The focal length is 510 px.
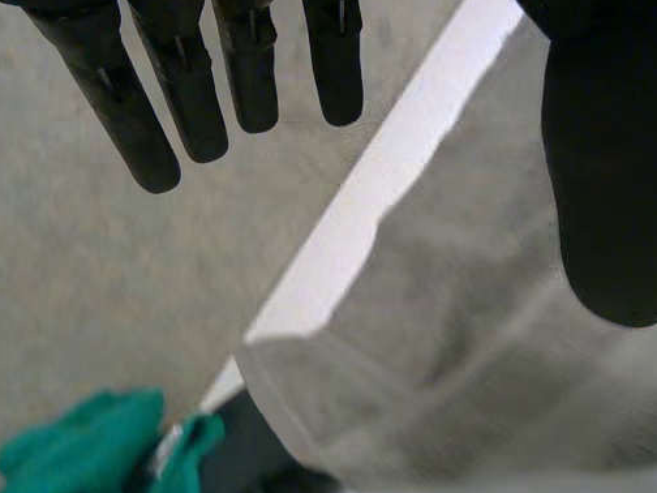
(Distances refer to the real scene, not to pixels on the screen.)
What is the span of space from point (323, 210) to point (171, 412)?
0.34 meters

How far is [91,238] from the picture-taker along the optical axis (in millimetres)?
616

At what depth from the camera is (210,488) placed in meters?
0.35

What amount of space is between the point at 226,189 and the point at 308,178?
0.380 ft

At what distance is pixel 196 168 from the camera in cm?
65.9

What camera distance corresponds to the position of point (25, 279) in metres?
0.59

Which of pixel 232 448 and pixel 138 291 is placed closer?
pixel 232 448

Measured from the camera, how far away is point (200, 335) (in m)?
0.67

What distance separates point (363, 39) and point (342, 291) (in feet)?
1.32

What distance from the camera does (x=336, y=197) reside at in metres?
0.73

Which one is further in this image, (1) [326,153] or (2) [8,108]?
(1) [326,153]

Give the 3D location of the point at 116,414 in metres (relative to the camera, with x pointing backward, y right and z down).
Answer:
(-0.453, -0.189, 0.150)

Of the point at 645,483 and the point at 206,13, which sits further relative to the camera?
the point at 206,13

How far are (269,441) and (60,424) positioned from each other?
241 mm

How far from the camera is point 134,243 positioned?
0.64 meters

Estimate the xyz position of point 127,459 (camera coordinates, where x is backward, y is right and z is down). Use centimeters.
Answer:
(-41.7, -16.6, 17.6)

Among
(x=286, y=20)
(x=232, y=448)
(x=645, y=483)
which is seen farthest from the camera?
(x=286, y=20)

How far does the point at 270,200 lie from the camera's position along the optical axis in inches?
27.54

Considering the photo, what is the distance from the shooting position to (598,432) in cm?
23.2

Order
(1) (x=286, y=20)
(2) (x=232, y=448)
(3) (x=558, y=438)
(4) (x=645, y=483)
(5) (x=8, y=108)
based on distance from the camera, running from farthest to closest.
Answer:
1. (1) (x=286, y=20)
2. (5) (x=8, y=108)
3. (2) (x=232, y=448)
4. (3) (x=558, y=438)
5. (4) (x=645, y=483)

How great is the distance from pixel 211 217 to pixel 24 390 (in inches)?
11.84

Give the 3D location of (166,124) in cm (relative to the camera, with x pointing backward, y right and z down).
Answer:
(-64.2, -19.9, -15.0)

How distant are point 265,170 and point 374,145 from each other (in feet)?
0.51
